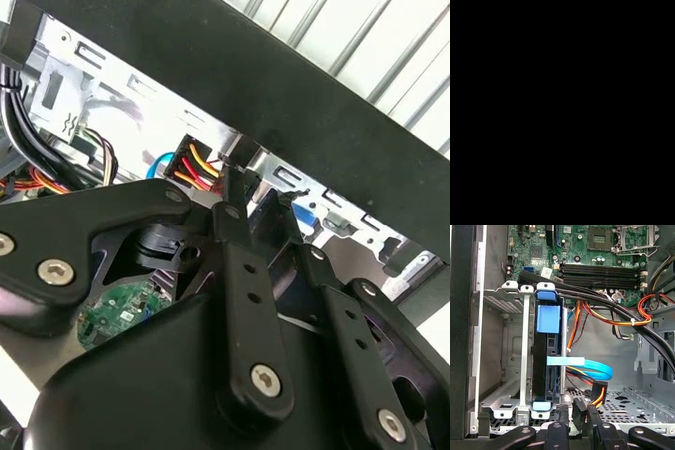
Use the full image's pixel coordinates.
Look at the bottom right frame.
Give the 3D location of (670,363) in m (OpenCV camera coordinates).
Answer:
(0.127, 0.030, 0.211)

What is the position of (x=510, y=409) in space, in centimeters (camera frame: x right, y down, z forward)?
(-4.9, 6.9, 17.6)

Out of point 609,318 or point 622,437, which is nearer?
point 622,437

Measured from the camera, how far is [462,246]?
161 mm

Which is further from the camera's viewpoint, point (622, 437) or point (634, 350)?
point (634, 350)

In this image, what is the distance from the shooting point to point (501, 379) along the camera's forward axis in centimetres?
31.6

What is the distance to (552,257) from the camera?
1.054 ft

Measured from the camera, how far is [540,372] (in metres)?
0.18

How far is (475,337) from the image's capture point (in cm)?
16.6

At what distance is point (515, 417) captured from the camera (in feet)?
0.57

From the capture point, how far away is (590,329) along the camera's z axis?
34.0 cm

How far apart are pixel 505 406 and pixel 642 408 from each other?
0.17 meters

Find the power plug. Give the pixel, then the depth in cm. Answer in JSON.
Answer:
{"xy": [598, 393], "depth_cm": 19.0}

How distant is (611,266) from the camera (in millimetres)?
325

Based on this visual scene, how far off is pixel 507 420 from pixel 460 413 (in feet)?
0.14

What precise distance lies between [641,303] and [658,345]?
3.74 inches

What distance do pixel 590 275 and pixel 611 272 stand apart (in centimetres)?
3.8
